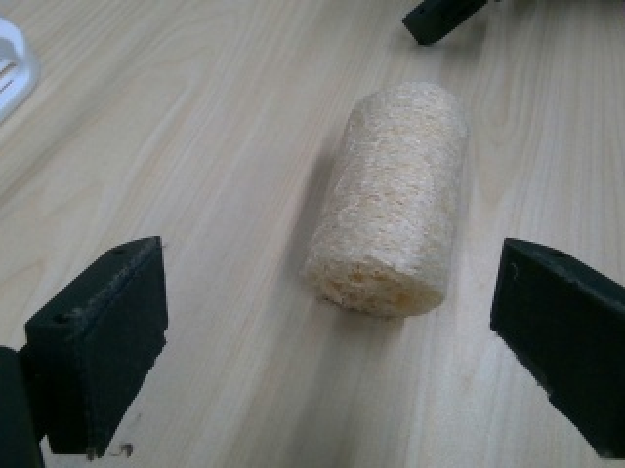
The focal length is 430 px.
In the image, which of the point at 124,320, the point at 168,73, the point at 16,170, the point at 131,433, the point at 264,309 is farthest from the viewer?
the point at 168,73

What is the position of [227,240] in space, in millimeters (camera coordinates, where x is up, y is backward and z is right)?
(-3, -175, -36)

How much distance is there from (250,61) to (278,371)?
0.17 meters

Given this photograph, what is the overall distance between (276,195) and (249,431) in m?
0.10

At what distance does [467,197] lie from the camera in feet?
0.65

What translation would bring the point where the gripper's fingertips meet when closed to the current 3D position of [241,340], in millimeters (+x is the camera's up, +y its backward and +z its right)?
(-32, -41, -31)

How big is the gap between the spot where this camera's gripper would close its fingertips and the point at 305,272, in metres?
0.03

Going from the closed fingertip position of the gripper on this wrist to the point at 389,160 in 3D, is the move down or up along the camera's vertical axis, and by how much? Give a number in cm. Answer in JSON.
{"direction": "up", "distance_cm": 3.2}

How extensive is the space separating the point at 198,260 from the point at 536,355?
0.408 feet

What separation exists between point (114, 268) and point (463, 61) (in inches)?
9.28

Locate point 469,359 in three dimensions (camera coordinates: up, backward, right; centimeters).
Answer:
(-4.7, -16.0, 5.8)

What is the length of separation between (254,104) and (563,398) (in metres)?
0.18

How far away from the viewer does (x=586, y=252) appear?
0.19 metres

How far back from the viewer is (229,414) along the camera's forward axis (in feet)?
0.47

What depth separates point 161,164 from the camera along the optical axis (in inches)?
7.54

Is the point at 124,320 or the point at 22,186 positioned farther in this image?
the point at 22,186

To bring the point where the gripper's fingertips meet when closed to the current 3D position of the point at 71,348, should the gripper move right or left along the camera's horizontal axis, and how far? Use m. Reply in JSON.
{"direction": "left", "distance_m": 0.040}

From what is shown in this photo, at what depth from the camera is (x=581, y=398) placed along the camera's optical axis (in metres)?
0.07

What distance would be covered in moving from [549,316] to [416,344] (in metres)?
0.08

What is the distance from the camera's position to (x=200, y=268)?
0.17 m

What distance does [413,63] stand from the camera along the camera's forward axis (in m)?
0.24

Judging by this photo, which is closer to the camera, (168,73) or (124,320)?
(124,320)

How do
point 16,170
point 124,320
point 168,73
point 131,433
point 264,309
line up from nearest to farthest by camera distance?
point 124,320
point 131,433
point 264,309
point 16,170
point 168,73

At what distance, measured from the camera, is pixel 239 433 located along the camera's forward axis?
0.14 m

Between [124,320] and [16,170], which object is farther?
[16,170]

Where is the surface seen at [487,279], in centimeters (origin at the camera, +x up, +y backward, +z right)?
(-1.9, -17.7, 7.2)

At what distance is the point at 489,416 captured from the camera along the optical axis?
0.494ft
